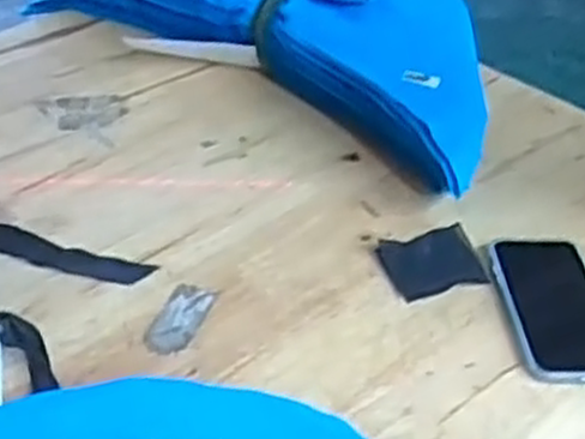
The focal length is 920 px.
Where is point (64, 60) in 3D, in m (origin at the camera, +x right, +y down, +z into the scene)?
(-0.245, -0.171, 0.966)

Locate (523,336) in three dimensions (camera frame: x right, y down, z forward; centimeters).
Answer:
(16.7, 8.5, 69.0)

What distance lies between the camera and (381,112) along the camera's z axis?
0.814m

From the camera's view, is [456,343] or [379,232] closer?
[456,343]

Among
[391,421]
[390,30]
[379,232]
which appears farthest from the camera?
[390,30]

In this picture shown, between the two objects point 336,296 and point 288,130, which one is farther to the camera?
point 288,130

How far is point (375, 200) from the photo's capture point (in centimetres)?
82.2

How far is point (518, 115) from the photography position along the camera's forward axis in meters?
0.936

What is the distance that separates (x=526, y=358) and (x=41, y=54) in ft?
1.958

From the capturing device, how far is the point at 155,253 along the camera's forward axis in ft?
2.422

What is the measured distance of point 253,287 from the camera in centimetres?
72.1

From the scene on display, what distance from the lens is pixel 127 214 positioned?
2.517 feet

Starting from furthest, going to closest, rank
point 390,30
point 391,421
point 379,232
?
1. point 390,30
2. point 379,232
3. point 391,421

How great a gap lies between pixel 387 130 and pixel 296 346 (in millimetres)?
240

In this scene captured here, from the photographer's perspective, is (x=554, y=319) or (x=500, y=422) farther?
(x=554, y=319)

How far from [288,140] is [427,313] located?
0.806ft

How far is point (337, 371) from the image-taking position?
0.659 m

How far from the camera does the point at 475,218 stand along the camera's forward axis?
0.801 metres

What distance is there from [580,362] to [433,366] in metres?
0.106

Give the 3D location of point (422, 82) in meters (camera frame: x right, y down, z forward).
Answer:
(0.114, -0.121, 0.812)

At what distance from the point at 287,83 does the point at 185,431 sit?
0.460 meters

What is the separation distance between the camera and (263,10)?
92.7cm

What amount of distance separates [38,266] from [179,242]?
115 mm
